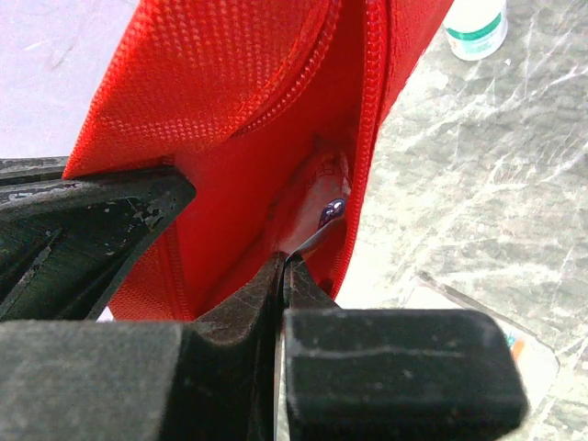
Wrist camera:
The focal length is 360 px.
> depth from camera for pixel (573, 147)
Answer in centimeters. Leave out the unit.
27.7
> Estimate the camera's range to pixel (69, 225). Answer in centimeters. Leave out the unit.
8.8
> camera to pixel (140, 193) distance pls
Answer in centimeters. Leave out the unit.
10.0
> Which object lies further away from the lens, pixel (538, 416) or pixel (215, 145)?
pixel (215, 145)
